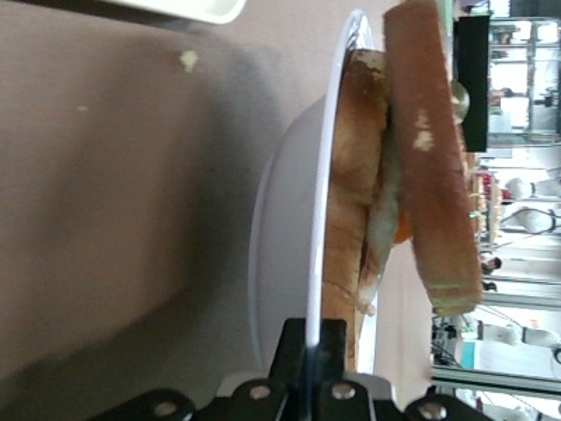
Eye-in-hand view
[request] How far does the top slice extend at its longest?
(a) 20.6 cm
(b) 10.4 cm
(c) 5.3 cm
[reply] (b)
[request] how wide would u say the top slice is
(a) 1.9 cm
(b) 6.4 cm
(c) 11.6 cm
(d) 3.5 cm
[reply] (a)
